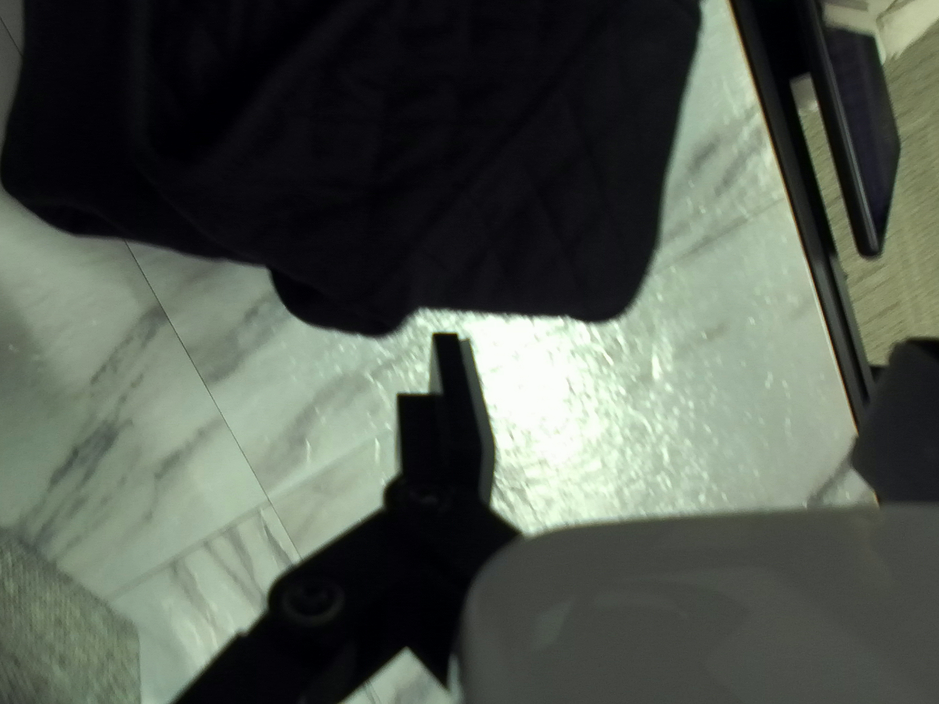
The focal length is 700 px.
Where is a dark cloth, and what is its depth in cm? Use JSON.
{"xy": [405, 150], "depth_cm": 20.6}
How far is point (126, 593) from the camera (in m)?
0.28
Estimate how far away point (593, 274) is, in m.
0.25
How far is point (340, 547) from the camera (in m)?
0.10
